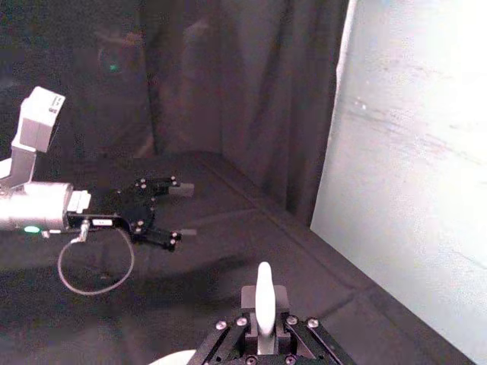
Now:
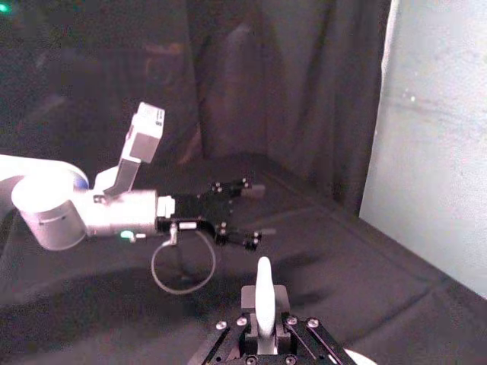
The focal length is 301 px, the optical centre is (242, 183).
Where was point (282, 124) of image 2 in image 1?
[238, 124]
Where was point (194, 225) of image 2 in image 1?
[109, 222]
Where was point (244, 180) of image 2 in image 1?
[173, 178]
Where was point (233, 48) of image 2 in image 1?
[188, 42]
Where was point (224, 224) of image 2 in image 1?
[140, 223]
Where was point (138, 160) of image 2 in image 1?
[33, 149]
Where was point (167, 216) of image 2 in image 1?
[79, 211]
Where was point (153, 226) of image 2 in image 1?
[61, 221]
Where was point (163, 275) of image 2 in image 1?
[78, 275]
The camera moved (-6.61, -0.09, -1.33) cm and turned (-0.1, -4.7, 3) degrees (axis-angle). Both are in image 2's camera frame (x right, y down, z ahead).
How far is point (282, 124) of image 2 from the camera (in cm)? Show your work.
In image 1: (238, 124)
Lens distortion: small
Corrected for the turn = (238, 124) rotated by (0.1, 4.7, -3) degrees = (260, 123)
Shift in x = 260 - 282 = -22 px
Pixels from centre = 260 - 242 = 18 px
Depth = (focal length * move right - pixels from centre * move ahead) / shift = (301 * (-6.61) - 18 * (-1.33)) / (-22) = (-1989.61 - (-23.94)) / (-22) = -1965.67 / (-22) = 89.3 cm
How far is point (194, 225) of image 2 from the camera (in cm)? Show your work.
In image 1: (109, 222)
Lens distortion: small
Corrected for the turn = (109, 222) rotated by (0.1, 4.7, -3) degrees = (140, 226)
Shift in x = 140 - 194 = -54 px
Pixels from centre = 140 - 242 = -102 px
Depth = (focal length * move right - pixels from centre * move ahead) / shift = (301 * (-6.61) - (-102) * (-1.33)) / (-54) = (-1989.61 - 135.66) / (-54) = -2125.27 / (-54) = 39.4 cm
